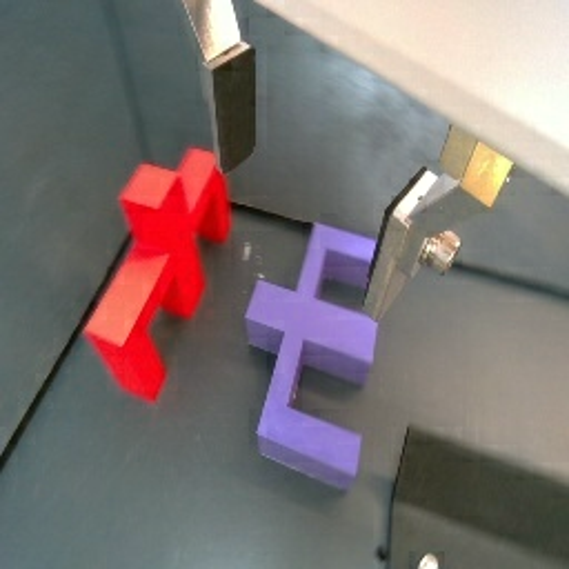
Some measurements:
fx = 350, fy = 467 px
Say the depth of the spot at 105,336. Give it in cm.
22.5
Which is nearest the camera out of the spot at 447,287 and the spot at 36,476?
spot at 36,476
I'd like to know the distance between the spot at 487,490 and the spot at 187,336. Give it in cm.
23.5
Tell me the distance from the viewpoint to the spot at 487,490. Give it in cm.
21.7
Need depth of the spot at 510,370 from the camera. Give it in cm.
28.2
